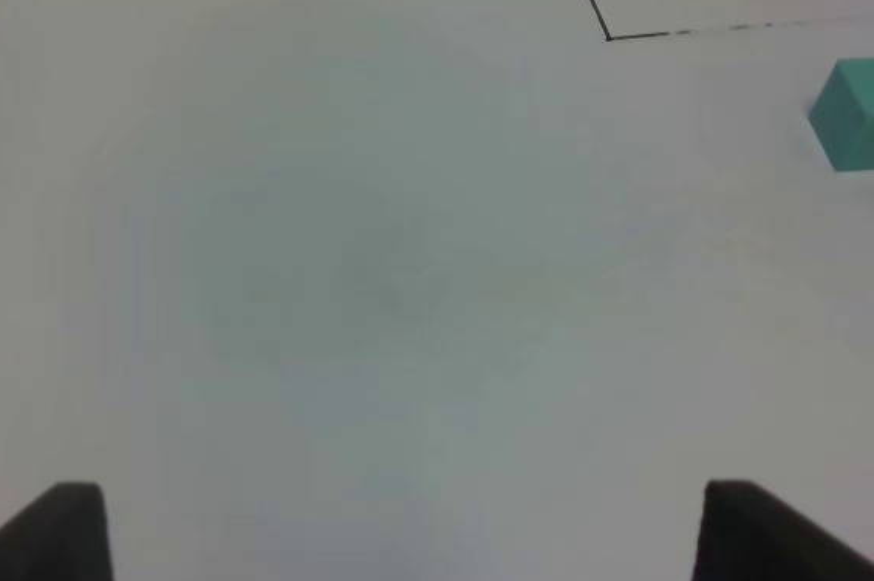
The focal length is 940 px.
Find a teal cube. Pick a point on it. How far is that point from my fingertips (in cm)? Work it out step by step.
Where the fingertips would meet: pixel (413, 512), depth ≈ 12.4 cm
Teal cube: pixel (840, 116), depth ≈ 46.6 cm
Forward = object depth - fingertip depth = 46.6 - 12.4 = 34.2 cm
Right of the fingertips ≈ 22.0 cm
Down from the fingertips ≈ -11.3 cm
Distance = √(forward² + right² + down²) = √(34.2² + 22.0² + (-11.3)²) = 42.2 cm
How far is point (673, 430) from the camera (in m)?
0.382
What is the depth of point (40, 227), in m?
0.433
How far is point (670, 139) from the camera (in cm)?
48.3
